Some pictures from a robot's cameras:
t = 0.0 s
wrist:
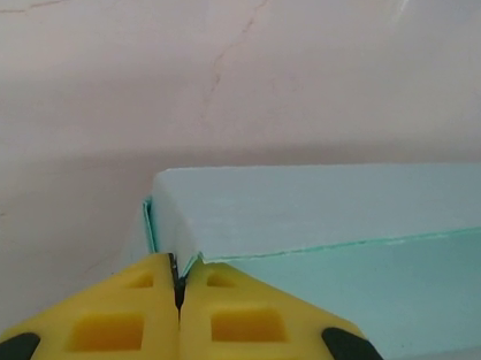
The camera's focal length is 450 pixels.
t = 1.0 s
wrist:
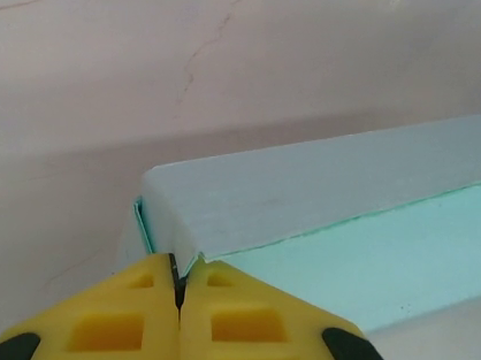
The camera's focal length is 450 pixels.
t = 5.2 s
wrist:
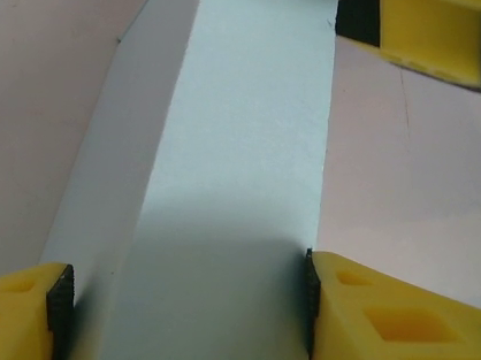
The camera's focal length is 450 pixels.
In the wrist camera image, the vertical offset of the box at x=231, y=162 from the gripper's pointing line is 0.9 in up.
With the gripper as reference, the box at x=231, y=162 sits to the right.
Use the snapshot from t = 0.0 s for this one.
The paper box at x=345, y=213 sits 1.7 in from the gripper's fingertips.
